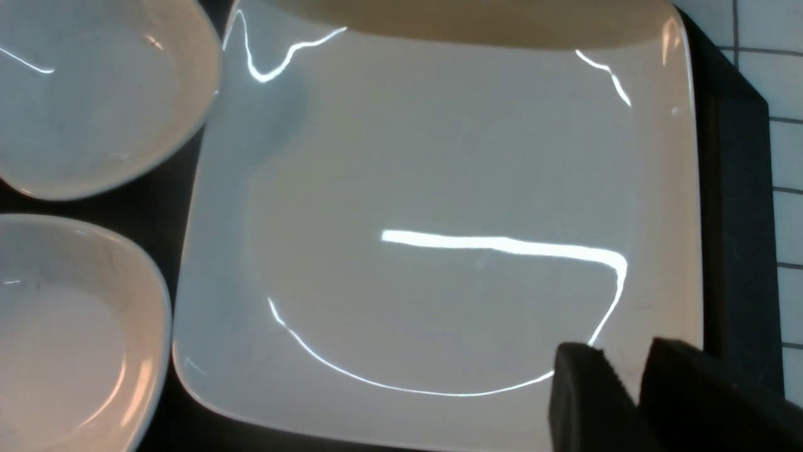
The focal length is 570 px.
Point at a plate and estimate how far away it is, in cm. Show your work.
Pixel: (440, 188)
Opposite edges: (187, 226), (700, 226)
Size in pixels = 700 - 187 = 513 px
Actual size ~ 24.8 cm
Depth = focal length * actual size / size in pixels = 570 * 24.8 / 513 = 27.6 cm
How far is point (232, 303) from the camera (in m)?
0.276
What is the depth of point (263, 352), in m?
0.271
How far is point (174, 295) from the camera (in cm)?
27.7
